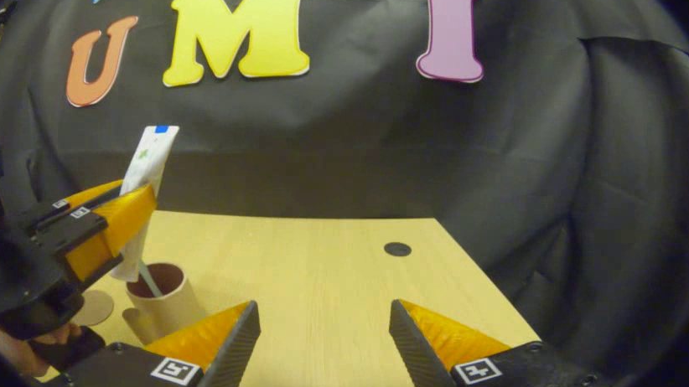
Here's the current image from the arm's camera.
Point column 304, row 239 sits 0.535 metres from the camera.
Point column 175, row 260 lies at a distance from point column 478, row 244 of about 0.679 metres.
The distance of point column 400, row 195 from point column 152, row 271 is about 0.514 metres.
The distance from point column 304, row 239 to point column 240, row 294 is 0.208 metres.
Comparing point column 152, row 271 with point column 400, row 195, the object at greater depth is point column 400, row 195.
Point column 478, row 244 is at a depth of 0.619 metres.
